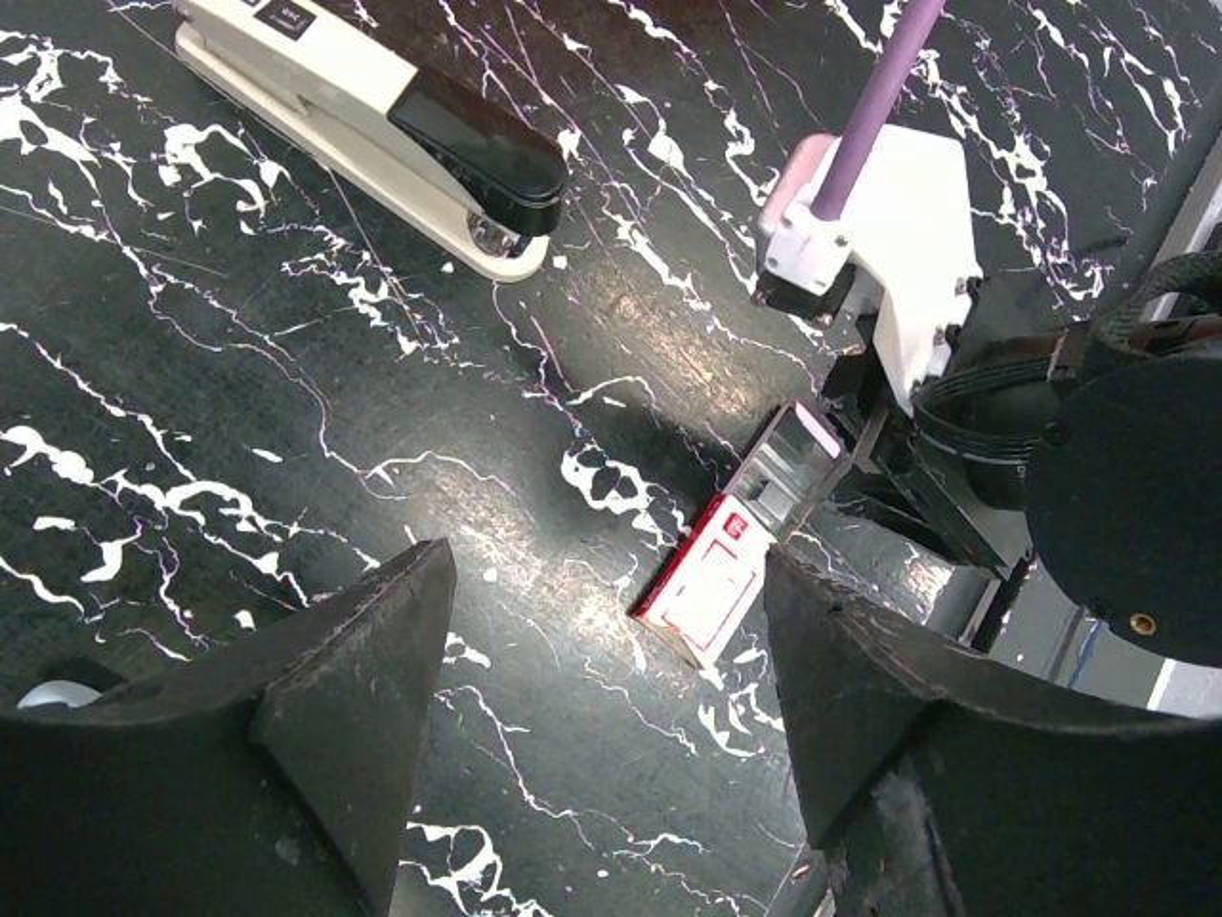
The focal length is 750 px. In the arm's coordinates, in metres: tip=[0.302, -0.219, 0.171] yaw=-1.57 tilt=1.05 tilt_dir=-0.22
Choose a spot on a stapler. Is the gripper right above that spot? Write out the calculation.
Stapler: pixel (478, 180)
Going straight down, the gripper lands at: (460, 565)
Gap right in the picture ≈ -0.011 m, ignoring height (the point only appears right of the landing spot because of the viewpoint)
Gap up in the picture ≈ 0.131 m
Picture right, in the arm's axes = (cos(yaw), sin(yaw)) = (cos(-1.57), sin(-1.57)) = (0.001, -1.000)
Picture up, in the arm's axes = (-sin(yaw), cos(yaw)) = (1.000, 0.001)
Move = gap right * picture right + gap up * picture up = -0.011 * (0.001, -1.000) + 0.131 * (1.000, 0.001) = (0.131, 0.011) m
Goal = tip + move = (0.302, -0.219) + (0.131, 0.011) = (0.433, -0.208) m
Distance to move = sqrt(0.131^2 + 0.011^2) = 0.131 m
Lined up (within 0.02 m)? 0.131 >= 0.02, so no
